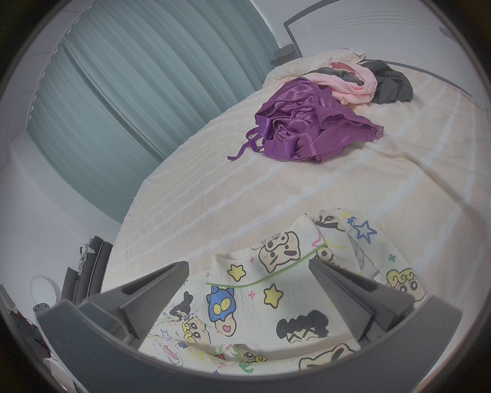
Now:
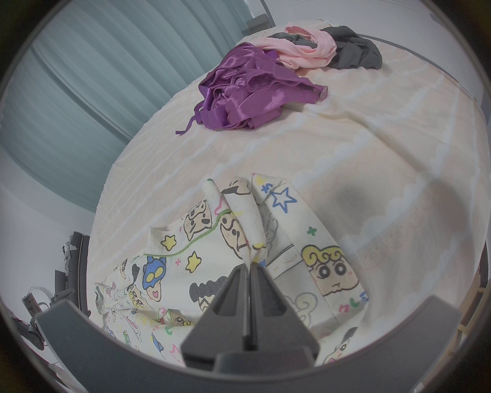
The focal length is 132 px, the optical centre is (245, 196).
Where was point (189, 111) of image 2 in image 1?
[235, 138]
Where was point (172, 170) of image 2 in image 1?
[230, 196]
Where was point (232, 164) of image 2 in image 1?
[307, 196]
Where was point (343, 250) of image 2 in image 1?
[414, 270]
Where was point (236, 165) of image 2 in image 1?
[312, 197]
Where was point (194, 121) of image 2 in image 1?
[248, 148]
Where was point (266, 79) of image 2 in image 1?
[334, 117]
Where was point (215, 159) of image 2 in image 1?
[286, 190]
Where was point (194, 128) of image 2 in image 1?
[249, 155]
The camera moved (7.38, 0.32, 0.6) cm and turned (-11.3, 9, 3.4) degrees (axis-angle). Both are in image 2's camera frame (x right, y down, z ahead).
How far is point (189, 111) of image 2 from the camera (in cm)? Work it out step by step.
Match in image 1: (235, 138)
Lens distortion: too large to triangulate
Depth: about 37.0 cm
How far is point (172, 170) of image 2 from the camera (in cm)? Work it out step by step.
Match in image 1: (230, 196)
Lens distortion: too large to triangulate
Depth: about 24.0 cm
